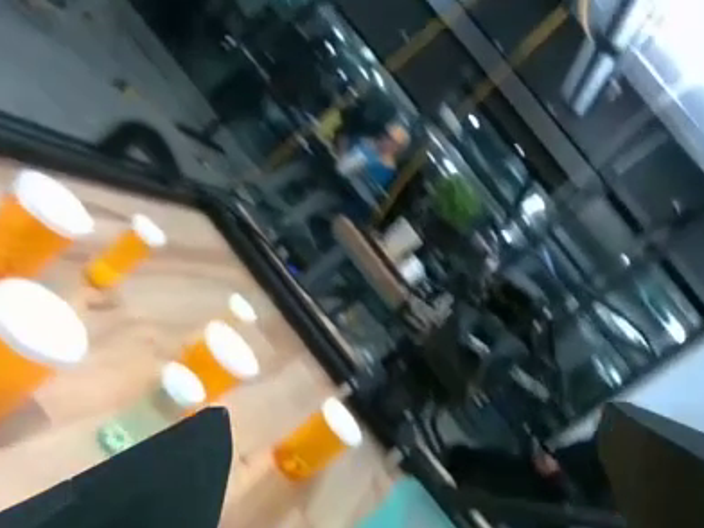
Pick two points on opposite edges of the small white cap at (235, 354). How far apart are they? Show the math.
Actual size ≈ 4.8 cm
Opposite edges: (206, 326), (256, 375)
Apparent size = √((256 − 206)² + (375 − 326)²) = 70 px
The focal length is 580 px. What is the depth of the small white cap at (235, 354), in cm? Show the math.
Distance = focal length × actual size ÷ apparent size = 580 × 4.8 ÷ 70 = 39.8 cm
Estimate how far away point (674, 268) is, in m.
3.740
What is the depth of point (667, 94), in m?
3.600
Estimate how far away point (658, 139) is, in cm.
372.0
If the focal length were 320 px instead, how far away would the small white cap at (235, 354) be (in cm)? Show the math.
Distance = focal length × actual size ÷ apparent size = 320 × 4.8 ÷ 70 = 21.9 cm
